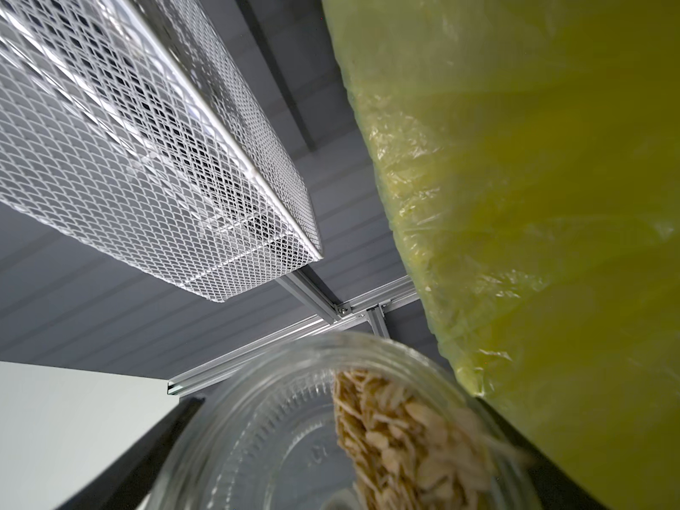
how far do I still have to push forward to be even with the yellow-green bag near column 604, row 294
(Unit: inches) 1.9 inches
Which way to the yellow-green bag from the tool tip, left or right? right
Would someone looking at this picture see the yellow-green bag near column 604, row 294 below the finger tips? no
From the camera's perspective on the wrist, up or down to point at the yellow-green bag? up
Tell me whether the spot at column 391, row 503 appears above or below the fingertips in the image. below
